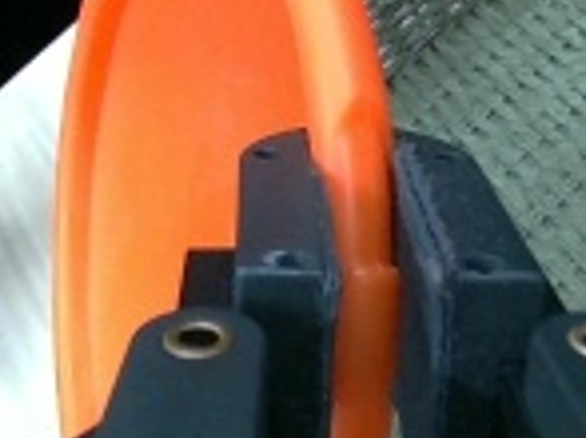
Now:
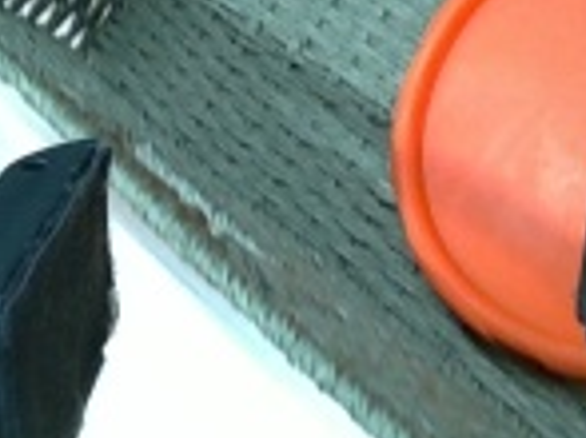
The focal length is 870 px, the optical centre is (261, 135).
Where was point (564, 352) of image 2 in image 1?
out of view
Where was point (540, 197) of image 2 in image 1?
out of view
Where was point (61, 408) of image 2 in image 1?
on the gripper
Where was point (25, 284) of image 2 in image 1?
on the gripper
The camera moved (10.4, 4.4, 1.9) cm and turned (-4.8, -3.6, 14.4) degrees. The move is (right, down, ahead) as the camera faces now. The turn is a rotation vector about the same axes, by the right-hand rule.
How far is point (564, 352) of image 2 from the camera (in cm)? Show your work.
In image 1: out of view, so can't triangulate
Estimated depth ≈ 23.0 cm
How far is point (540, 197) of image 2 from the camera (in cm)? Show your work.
In image 1: out of view, so can't triangulate
Estimated depth ≈ 25.4 cm
